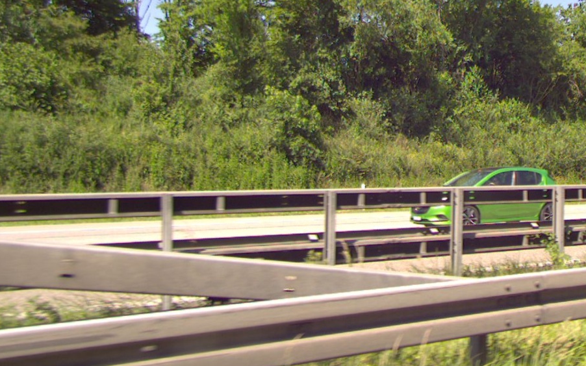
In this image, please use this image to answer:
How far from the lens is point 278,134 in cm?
2763

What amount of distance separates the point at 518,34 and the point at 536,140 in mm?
9826

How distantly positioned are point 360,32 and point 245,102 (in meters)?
6.74

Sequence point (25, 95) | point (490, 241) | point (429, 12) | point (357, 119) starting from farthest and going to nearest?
point (357, 119)
point (429, 12)
point (25, 95)
point (490, 241)

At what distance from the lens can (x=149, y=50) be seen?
30.0 metres

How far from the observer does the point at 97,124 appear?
87.5 feet

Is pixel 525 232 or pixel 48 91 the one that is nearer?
pixel 525 232

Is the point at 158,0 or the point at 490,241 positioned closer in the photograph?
the point at 490,241

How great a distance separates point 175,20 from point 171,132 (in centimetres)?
859

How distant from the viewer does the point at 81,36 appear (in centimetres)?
3020

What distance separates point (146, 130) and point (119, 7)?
1539 cm

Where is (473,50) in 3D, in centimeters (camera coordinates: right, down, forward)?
(1040, -740, 3561)

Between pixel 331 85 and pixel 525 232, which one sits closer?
pixel 525 232

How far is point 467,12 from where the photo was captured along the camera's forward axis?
35623 millimetres

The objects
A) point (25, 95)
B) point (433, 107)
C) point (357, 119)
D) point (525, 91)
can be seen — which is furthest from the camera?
point (525, 91)

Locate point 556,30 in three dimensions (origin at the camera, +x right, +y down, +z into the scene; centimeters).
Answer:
(1608, -902, 3679)

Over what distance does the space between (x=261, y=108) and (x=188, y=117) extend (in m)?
3.49

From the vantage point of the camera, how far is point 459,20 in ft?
120

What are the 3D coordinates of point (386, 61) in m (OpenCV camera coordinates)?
(4.99, -6.29, 33.94)

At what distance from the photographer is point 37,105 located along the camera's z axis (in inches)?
1005

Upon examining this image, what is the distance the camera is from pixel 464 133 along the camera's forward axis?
1277 inches

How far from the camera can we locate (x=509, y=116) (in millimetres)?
34274

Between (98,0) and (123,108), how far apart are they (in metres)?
11.8
